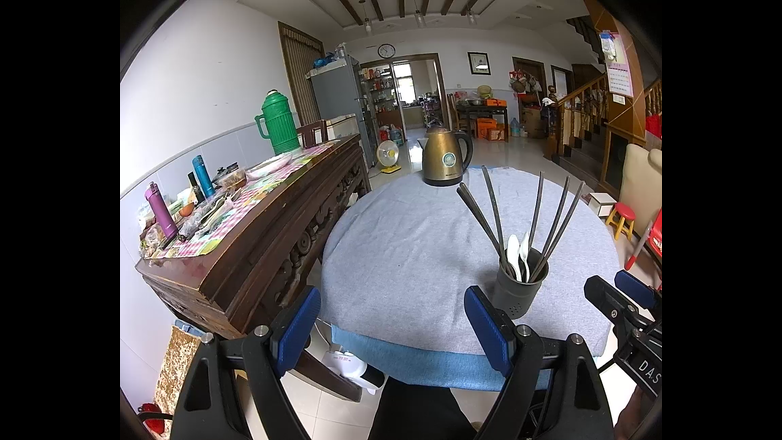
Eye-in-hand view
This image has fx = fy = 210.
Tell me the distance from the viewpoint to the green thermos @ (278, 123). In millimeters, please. about 702 mm
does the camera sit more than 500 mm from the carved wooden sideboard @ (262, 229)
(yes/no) no
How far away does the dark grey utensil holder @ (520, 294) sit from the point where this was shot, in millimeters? about 243 mm
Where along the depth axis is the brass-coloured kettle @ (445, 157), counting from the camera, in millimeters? about 680 mm
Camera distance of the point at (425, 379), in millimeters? about 239 mm
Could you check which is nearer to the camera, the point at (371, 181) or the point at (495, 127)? the point at (371, 181)
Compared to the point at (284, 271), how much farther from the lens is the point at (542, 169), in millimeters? about 1809 mm
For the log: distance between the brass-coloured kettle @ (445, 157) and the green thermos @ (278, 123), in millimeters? about 701 mm
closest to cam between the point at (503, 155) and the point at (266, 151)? the point at (266, 151)
